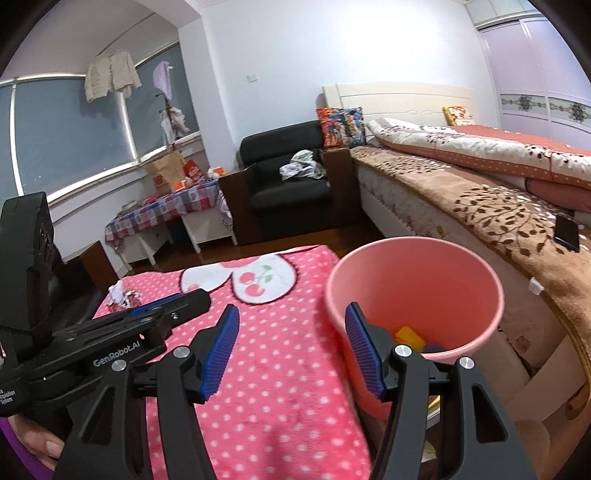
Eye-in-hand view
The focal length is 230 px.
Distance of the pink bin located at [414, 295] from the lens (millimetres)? Approx. 343 mm.
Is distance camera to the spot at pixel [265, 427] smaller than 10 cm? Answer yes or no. No.
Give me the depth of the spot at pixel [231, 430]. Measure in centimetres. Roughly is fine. Approx. 16 cm.
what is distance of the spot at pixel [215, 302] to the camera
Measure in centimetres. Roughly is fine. Approx. 35 cm.
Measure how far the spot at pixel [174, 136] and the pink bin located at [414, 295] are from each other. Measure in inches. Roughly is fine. Approx. 89 in.
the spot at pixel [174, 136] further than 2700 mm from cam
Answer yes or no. No.
